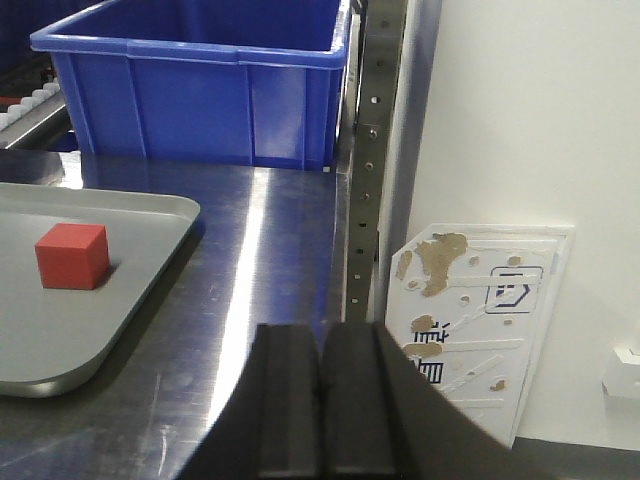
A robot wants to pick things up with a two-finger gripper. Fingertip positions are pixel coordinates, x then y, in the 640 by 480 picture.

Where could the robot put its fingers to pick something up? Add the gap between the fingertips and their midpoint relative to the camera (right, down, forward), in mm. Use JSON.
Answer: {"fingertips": [[26, 289], [118, 249]], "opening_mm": 71, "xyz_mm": [-180, 32, 368]}

